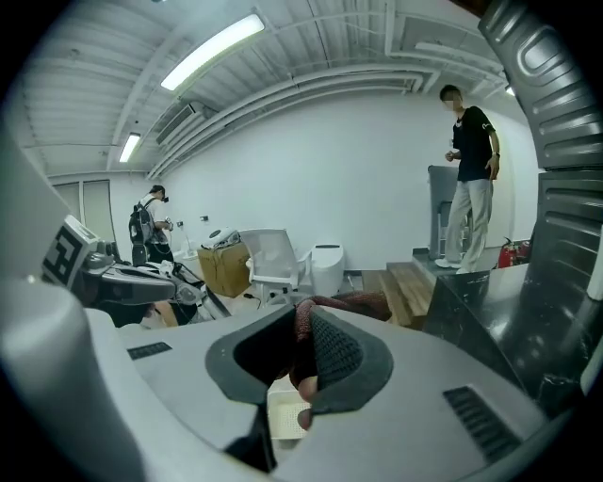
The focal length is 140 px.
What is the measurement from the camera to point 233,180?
7.396 feet

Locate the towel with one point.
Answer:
(364, 302)

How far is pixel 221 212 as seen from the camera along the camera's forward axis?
2.476 metres

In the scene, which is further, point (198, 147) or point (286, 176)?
point (198, 147)

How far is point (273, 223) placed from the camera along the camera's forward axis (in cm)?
216.6

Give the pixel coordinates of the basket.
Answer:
(283, 415)

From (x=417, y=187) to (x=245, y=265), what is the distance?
2.498m

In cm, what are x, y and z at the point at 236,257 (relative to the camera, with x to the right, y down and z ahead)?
(-86.8, 28.9, 179.0)

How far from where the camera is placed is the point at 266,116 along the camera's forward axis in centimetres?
183.6

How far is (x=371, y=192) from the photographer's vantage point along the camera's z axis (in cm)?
164.4

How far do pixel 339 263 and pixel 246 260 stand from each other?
128.2 centimetres

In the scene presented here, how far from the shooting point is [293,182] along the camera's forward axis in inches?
76.07

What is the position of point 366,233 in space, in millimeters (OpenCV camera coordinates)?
(833, -24, 1772)

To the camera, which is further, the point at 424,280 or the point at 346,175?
the point at 346,175

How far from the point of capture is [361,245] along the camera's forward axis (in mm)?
1823

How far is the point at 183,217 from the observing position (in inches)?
116.91

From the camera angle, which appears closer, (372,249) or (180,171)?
(372,249)

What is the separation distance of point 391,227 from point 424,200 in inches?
21.80

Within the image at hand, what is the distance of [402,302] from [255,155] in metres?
2.686
